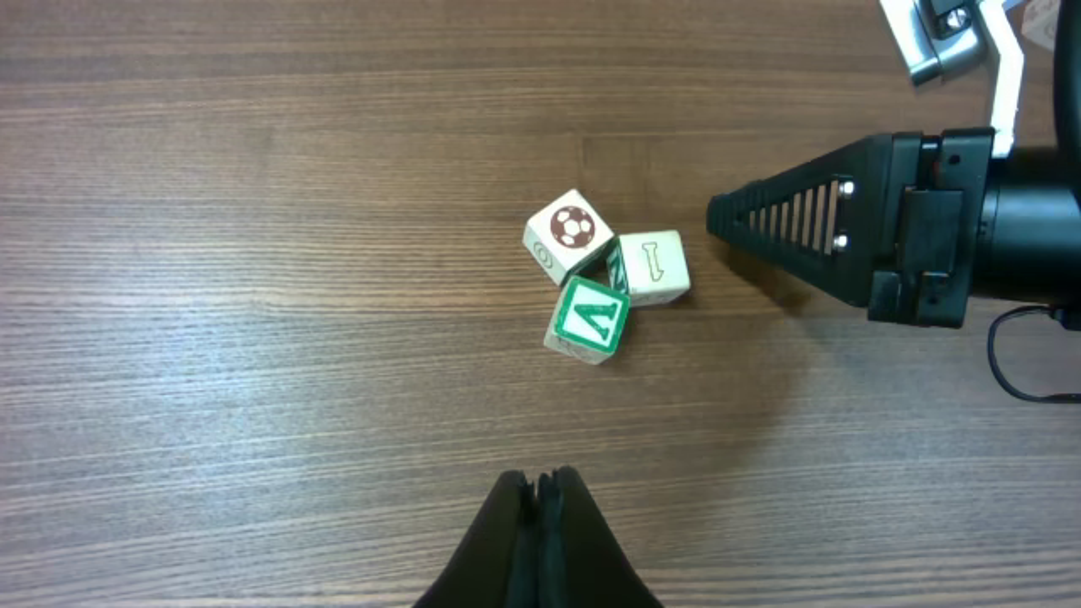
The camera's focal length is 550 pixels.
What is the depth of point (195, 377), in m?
0.248
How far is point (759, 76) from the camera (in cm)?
33.0
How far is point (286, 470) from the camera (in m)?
0.243
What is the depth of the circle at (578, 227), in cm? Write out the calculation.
Physical size ≈ 2.1 cm
Edge pixels: (551, 227), (595, 227)
Apparent size = 595 - 551 = 44 px
Depth = focal length * physical size / apparent size = 550 * 2.1 / 44 = 26.2 cm
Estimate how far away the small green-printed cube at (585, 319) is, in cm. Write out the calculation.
Physical size ≈ 3.0 cm
Edge pixels: (557, 309), (620, 333)
Apparent size = sqrt((620 - 557)^2 + (333 - 309)^2) = 67 px
Depth = focal length * physical size / apparent size = 550 * 3.0 / 67 = 24.6 cm
